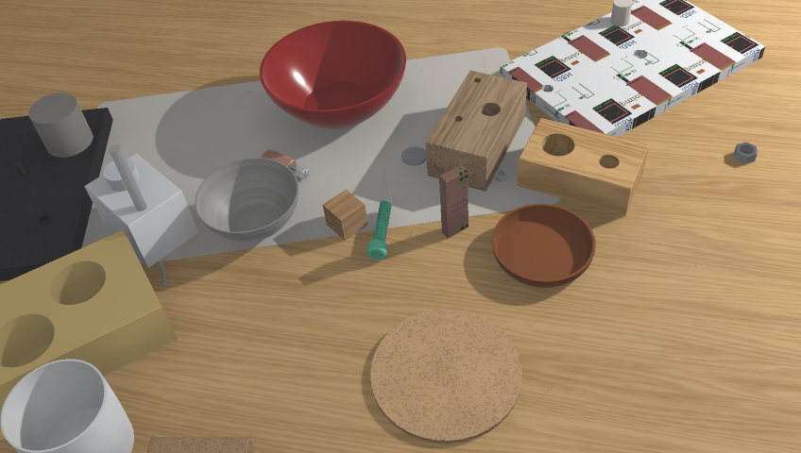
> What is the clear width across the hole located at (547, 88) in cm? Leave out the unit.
1.0
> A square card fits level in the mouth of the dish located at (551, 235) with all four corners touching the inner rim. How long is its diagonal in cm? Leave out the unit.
7.4
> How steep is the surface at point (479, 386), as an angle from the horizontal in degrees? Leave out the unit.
0
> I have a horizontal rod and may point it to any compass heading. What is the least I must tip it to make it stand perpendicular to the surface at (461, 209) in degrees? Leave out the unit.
0
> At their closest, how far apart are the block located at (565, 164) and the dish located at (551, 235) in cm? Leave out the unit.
2.2
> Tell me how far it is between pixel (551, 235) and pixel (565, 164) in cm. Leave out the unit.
5.9
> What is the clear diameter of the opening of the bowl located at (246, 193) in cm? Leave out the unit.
8.0
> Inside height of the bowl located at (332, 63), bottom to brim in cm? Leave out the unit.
4.6
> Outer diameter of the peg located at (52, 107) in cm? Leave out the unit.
4.1
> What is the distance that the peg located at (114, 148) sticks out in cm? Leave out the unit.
6.1
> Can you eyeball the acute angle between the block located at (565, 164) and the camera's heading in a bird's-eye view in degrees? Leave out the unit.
60
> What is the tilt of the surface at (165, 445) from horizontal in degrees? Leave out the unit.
0
